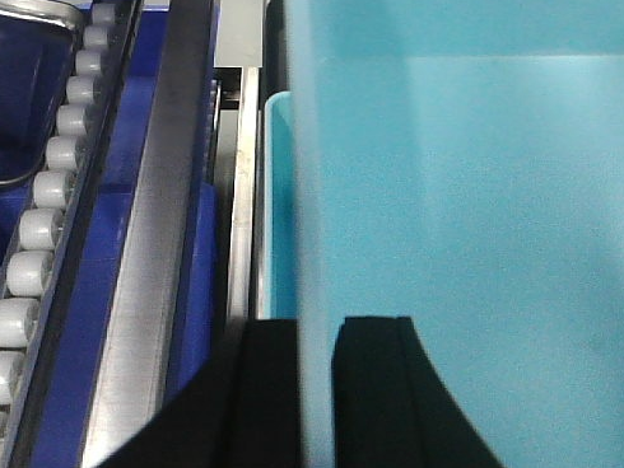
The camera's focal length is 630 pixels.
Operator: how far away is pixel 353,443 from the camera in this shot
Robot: 8.0cm.
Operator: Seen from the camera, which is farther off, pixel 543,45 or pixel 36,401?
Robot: Pixel 36,401.
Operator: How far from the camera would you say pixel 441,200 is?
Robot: 21.0cm.
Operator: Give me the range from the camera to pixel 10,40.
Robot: 55.5cm.
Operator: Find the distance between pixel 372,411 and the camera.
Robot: 8.7cm.
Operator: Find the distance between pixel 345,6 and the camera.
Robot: 22.2cm.
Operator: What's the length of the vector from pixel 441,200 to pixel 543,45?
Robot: 7.4cm.
